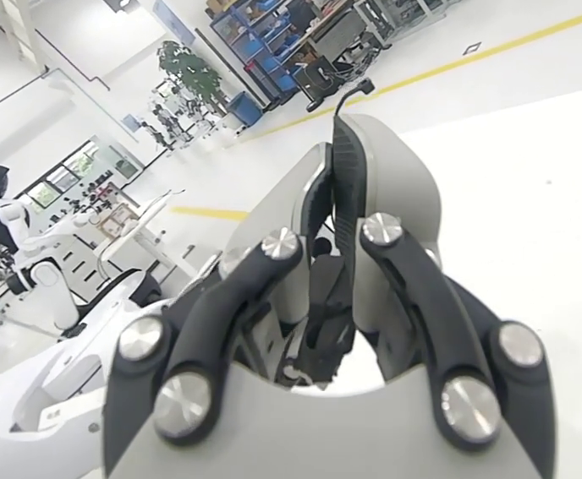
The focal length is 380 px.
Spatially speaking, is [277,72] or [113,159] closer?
[277,72]

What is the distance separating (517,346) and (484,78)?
2507 mm

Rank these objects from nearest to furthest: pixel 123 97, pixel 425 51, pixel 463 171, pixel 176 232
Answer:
pixel 463 171 < pixel 425 51 < pixel 176 232 < pixel 123 97

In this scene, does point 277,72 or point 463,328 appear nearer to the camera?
point 463,328

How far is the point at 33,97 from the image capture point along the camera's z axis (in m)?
6.39

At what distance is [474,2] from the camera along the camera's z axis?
2896 mm

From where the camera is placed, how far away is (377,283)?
0.09 metres

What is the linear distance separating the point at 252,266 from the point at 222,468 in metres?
0.03

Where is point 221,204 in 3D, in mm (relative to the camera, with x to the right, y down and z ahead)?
(-685, -390, 3909)

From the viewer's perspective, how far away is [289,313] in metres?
0.10

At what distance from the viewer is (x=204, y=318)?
0.262 ft

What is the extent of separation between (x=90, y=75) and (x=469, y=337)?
25.531 feet

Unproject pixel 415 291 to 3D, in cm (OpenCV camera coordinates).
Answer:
(2.6, 1.0, 8.0)

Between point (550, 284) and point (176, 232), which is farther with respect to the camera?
point (176, 232)

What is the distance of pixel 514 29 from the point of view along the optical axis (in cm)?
212.7

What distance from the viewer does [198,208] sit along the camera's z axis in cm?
431.4

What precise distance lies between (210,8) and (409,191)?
515.7 centimetres

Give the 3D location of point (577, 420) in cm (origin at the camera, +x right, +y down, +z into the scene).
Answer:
(20.5, 12.3, 29.2)

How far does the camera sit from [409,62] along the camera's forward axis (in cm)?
306.9

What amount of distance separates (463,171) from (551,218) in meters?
0.17

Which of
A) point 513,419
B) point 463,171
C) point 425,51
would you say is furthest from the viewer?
point 425,51

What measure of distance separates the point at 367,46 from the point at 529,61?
2.53m

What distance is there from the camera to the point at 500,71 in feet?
6.48
